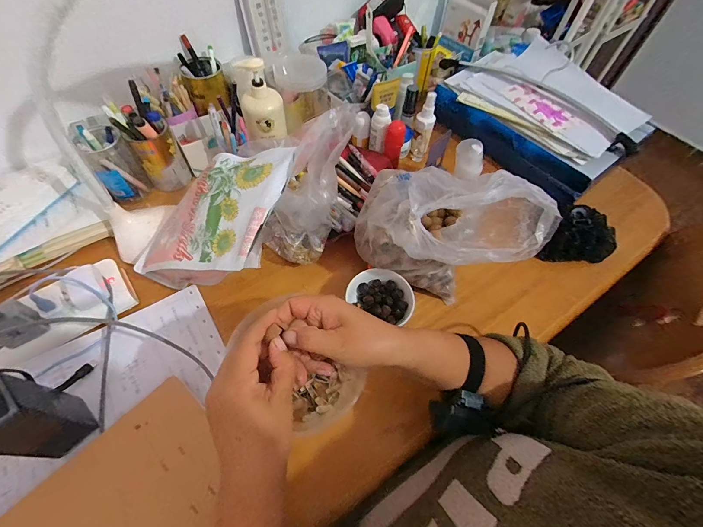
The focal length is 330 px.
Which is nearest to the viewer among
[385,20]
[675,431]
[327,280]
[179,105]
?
[675,431]

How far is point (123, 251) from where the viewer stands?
0.538m

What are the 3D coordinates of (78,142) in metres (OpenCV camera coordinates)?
(-0.429, -0.189, 0.515)

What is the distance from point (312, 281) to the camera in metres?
0.537

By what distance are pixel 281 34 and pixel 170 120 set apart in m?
0.278

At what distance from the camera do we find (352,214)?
585 mm

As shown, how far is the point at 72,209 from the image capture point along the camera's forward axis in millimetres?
555

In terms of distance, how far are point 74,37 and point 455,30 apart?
866 millimetres

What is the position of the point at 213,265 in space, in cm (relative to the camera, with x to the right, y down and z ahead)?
(-16.0, 0.3, 38.4)

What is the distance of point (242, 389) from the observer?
0.871 feet

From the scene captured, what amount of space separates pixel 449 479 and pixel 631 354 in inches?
19.75

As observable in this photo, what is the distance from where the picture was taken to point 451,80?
71.6 centimetres

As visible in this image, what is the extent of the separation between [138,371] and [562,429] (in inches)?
20.08

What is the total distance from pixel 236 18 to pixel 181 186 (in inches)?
13.32

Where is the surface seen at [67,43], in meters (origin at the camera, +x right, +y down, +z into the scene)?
(-0.472, -0.366, 0.545)

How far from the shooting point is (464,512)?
30.0 cm

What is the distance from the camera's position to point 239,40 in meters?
0.654

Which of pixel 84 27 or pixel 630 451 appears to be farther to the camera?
pixel 84 27

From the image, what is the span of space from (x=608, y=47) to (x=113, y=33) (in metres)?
1.587

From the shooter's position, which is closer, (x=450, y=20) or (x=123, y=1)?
(x=123, y=1)

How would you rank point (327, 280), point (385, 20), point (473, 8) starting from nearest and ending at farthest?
point (327, 280), point (385, 20), point (473, 8)

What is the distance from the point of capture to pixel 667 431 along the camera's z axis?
0.243 meters

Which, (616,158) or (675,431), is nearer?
(675,431)
